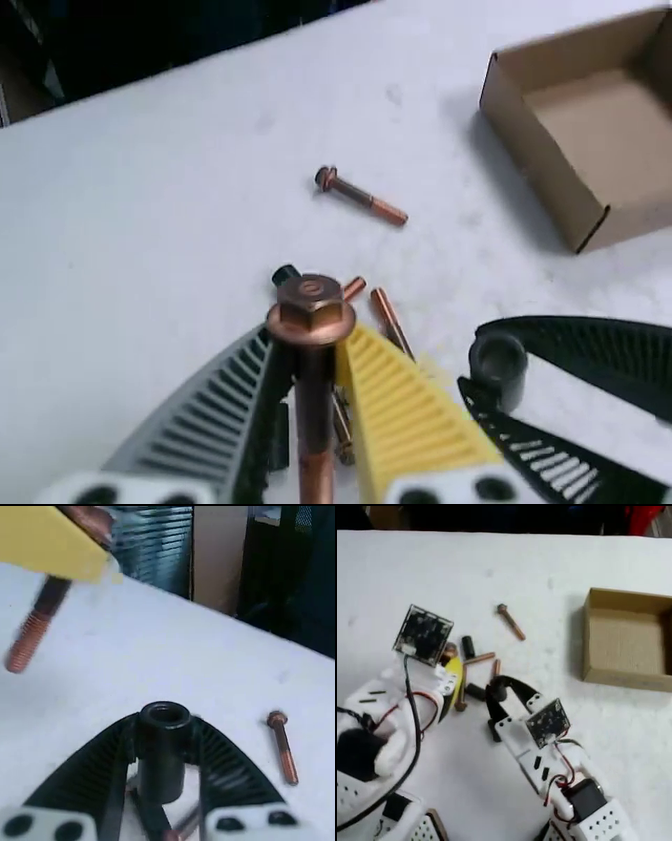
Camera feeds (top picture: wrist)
Taking depth into account, the spot at pixel (619, 105) and the bolt @ (310, 311) are fifteen inches apart.
The real-world distance between the spot at pixel (187, 231) and the spot at pixel (143, 125) is approximately five inches.
The actual distance between the spot at pixel (646, 332) and the spot at pixel (45, 483) is close to twelve inches.
Compared with the spot at pixel (45, 483), the spot at pixel (143, 125) is farther from the lens by six inches.
The spot at pixel (187, 125) appears at a camera distance of sixteen inches.
Between the spot at pixel (587, 216) and the spot at pixel (187, 125), the distance is twelve inches.
From where the picture was taken, the bolt @ (310, 311) is about four inches away.
The distance between the lens and the spot at pixel (187, 231) is fourteen inches.
